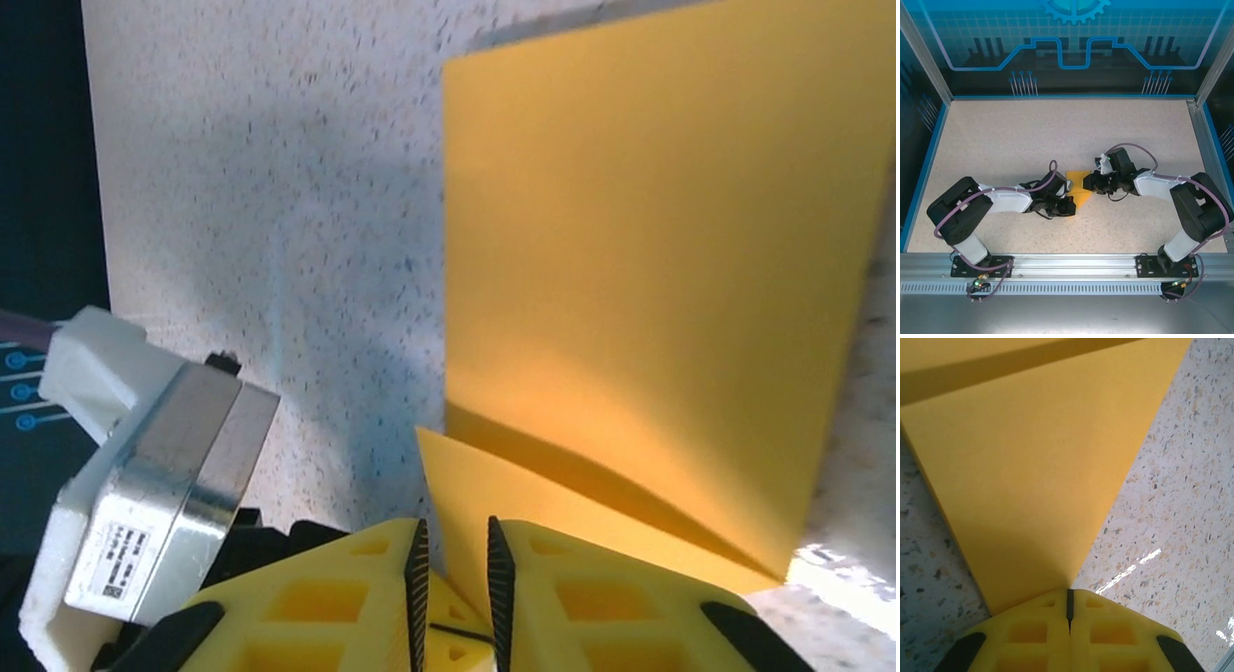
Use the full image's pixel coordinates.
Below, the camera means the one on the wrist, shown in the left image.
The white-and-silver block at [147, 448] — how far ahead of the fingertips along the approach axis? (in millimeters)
Roughly 14 mm.
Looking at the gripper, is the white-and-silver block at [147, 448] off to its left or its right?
Confirmed: left.
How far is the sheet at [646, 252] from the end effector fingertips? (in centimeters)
About 7.0 cm.
